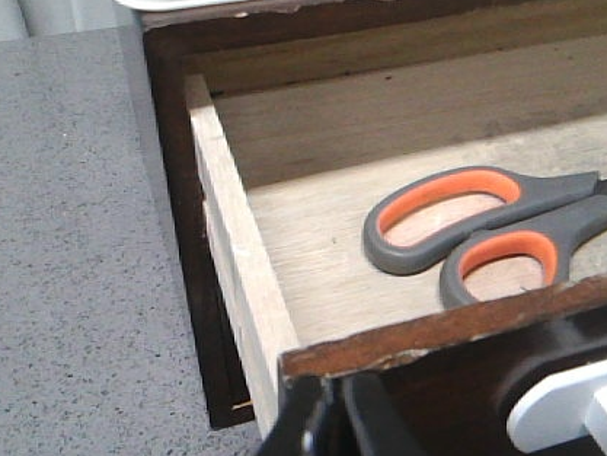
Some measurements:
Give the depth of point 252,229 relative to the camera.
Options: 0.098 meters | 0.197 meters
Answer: 0.197 meters
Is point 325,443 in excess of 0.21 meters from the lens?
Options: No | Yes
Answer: No
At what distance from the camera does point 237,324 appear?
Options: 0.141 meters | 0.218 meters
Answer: 0.218 meters
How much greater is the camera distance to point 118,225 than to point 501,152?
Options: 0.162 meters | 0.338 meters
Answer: 0.162 meters
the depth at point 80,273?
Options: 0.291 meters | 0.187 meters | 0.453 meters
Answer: 0.453 meters
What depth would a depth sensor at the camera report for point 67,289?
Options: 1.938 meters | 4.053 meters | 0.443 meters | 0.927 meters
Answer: 0.443 meters
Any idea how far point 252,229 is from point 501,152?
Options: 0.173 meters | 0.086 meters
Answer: 0.173 meters
